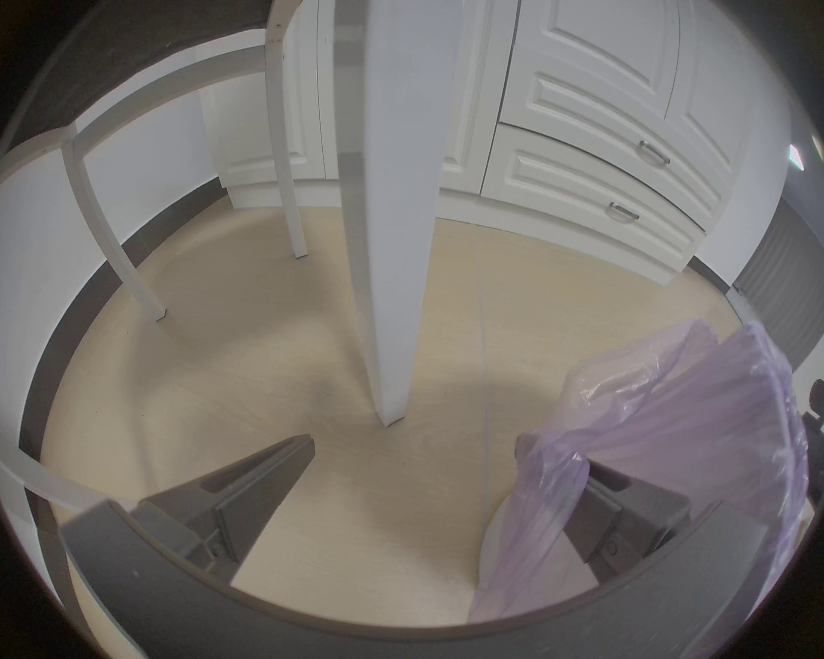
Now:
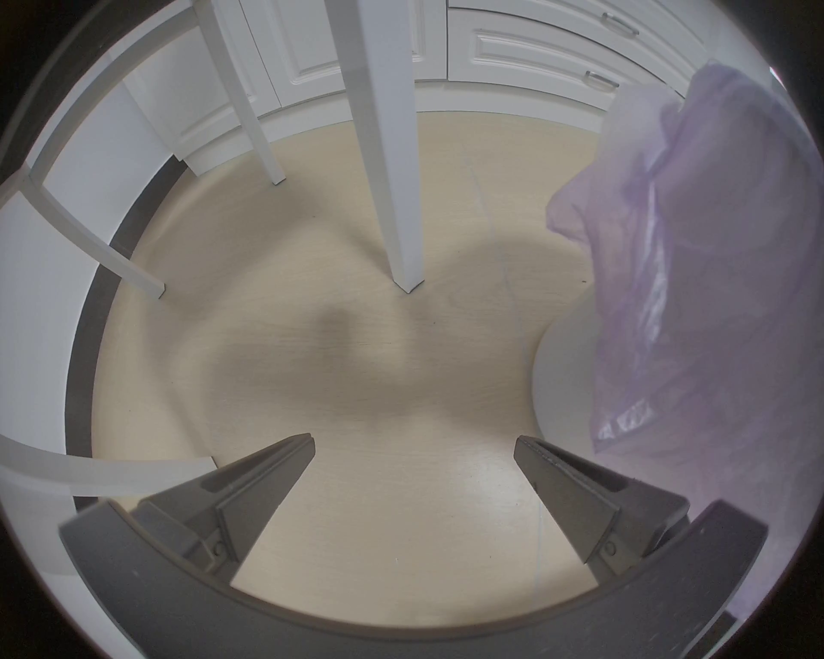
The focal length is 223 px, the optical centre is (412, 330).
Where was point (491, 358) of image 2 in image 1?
[449, 510]
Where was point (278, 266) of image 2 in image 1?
[272, 352]
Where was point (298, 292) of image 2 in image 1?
[282, 388]
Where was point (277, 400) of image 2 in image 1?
hidden
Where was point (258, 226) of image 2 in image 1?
[266, 297]
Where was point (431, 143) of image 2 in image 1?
[450, 258]
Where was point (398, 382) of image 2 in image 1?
[354, 513]
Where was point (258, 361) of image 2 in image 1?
[227, 441]
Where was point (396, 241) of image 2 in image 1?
[380, 397]
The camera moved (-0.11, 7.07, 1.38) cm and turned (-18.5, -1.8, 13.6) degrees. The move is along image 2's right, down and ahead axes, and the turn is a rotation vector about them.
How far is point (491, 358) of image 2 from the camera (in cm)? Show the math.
In image 1: (449, 510)
Lens distortion: too large to triangulate
Depth ≈ 21.3 cm
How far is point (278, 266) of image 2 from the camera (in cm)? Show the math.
In image 1: (272, 352)
Lens distortion: too large to triangulate
Depth ≈ 27.1 cm
